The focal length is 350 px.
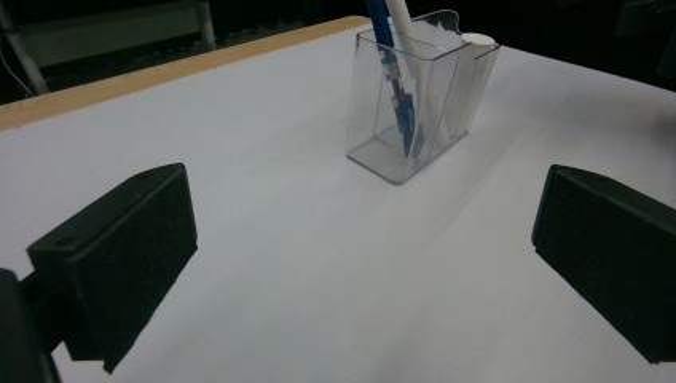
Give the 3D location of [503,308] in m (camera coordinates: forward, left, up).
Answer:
(0.198, -0.096, -0.068)

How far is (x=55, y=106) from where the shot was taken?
373 millimetres

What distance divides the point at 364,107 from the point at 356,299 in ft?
0.46

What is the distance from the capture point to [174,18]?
1653 mm

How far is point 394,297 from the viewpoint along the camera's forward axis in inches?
7.88

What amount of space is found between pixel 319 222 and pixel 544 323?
0.483 feet

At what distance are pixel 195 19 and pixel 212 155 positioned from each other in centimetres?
176.9

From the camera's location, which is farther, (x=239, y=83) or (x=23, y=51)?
(x=23, y=51)

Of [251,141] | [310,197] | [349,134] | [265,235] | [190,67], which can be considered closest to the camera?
[265,235]

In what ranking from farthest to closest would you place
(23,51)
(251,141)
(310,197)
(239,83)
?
1. (23,51)
2. (239,83)
3. (251,141)
4. (310,197)

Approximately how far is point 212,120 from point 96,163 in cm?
10.5

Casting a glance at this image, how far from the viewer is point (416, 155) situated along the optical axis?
26.9 centimetres

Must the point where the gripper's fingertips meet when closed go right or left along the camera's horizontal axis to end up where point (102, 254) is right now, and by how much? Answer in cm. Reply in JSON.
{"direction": "left", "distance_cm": 5.0}

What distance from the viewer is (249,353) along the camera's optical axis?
0.561 ft

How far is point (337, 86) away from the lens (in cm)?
40.8

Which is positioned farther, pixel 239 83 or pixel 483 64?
pixel 239 83

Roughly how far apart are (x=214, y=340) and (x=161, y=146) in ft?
0.62

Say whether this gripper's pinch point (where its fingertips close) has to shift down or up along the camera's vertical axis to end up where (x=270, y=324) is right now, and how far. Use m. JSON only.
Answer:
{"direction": "down", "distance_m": 0.064}

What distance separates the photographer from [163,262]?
0.07 meters

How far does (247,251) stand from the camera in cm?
21.9

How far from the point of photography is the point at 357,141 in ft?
0.92

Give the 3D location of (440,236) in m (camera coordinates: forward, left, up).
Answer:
(0.238, -0.072, -0.032)

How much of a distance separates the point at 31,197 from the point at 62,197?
21 mm

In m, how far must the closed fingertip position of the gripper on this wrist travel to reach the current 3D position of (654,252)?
0.07

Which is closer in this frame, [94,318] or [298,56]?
[94,318]

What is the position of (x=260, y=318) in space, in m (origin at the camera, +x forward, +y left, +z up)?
(0.186, 0.041, -0.069)

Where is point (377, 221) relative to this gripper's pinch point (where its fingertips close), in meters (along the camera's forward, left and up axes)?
(0.133, -0.018, -0.015)
